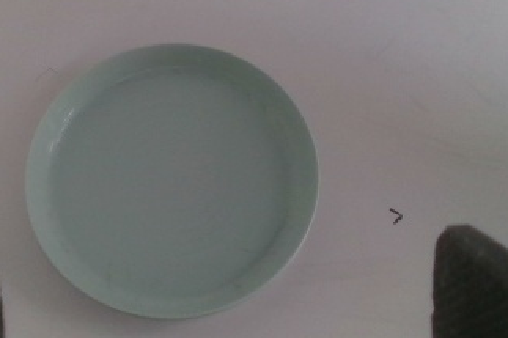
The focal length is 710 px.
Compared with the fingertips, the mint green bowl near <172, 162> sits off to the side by 2.2 centimeters left.
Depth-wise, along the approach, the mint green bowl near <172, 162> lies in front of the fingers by 34.0 centimeters.
